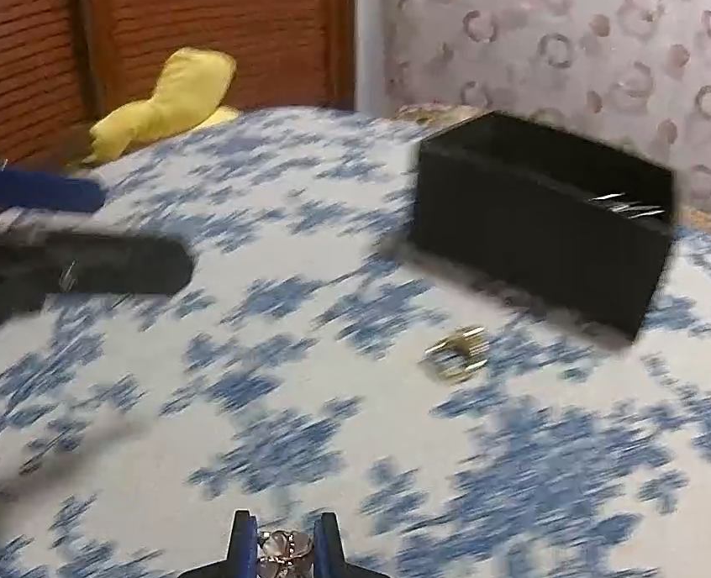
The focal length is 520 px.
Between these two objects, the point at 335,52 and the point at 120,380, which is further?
the point at 335,52

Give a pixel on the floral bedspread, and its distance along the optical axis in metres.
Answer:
(581, 473), 0.155 metres

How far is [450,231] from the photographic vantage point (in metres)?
0.25

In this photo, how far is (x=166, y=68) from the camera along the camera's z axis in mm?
641

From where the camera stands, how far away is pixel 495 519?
0.456 ft

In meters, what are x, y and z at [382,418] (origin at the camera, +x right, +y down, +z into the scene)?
(0.010, 0.043, 0.171)

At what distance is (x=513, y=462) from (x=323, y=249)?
5.90 inches

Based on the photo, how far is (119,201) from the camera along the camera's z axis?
32.8cm

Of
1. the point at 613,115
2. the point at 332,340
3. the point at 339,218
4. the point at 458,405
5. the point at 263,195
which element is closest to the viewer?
the point at 458,405

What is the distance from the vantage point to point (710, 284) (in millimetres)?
279

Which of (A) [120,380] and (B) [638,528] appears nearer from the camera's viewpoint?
(B) [638,528]

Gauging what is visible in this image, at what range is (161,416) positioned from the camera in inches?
6.55

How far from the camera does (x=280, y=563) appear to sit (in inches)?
4.54

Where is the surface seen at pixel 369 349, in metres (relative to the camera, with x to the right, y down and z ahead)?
(0.005, 0.023, 0.202)

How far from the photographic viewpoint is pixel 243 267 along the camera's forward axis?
0.25 metres

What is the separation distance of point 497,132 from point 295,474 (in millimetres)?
271

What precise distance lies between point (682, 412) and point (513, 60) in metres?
2.12

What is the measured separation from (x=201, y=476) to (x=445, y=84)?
231.9 cm
